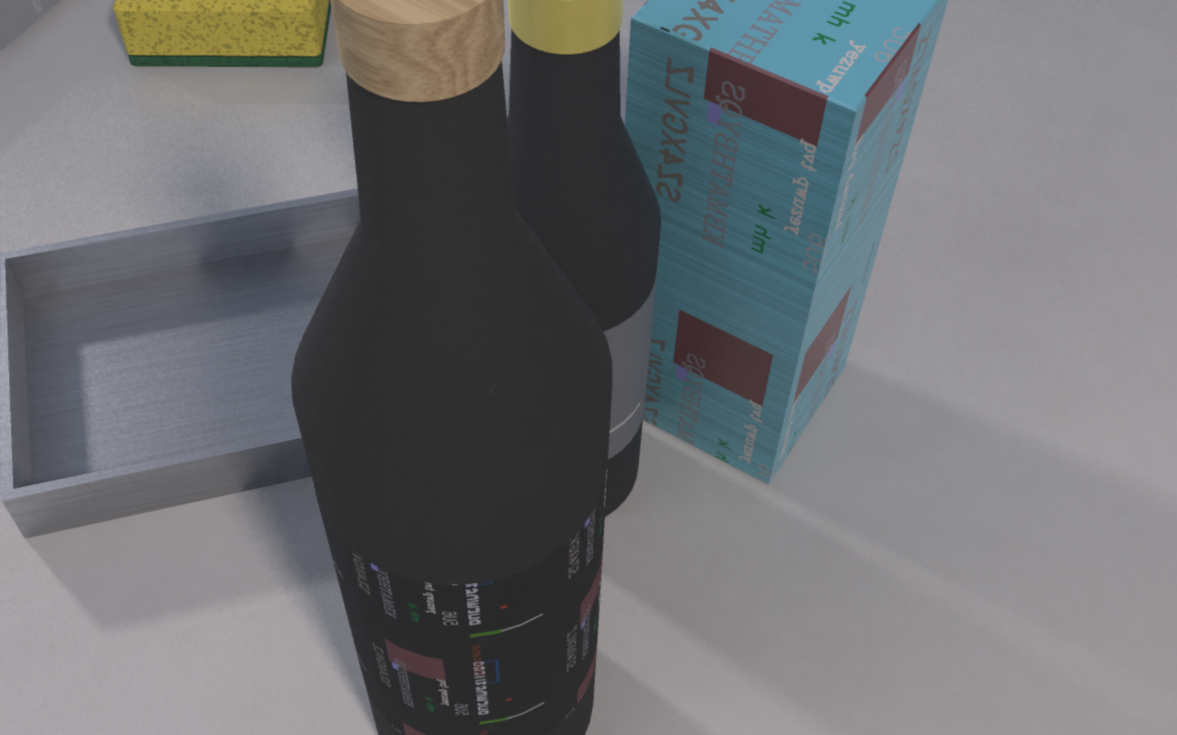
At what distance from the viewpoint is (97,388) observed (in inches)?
21.57

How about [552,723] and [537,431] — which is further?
[552,723]

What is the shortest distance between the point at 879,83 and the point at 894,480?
0.639 feet

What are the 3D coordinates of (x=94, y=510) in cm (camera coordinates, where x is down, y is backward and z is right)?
(5.2, -50.8, -18.1)

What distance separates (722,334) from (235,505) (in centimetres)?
19.4

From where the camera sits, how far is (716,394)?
1.665 ft

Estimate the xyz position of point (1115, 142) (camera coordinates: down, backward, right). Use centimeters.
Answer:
(-10.5, -64.9, 24.7)

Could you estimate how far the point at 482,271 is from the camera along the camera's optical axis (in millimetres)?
281

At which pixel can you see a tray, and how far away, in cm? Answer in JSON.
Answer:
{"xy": [159, 360], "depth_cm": 55.7}

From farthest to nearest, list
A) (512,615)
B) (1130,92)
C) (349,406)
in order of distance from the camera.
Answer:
1. (1130,92)
2. (512,615)
3. (349,406)

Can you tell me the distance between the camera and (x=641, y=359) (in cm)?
46.0

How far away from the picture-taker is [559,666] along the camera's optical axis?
1.298ft

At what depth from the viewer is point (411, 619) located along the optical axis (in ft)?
1.160

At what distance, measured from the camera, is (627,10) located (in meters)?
0.699

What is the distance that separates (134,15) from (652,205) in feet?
1.115

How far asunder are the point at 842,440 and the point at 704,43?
0.205m

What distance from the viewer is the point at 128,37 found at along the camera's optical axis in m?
0.651
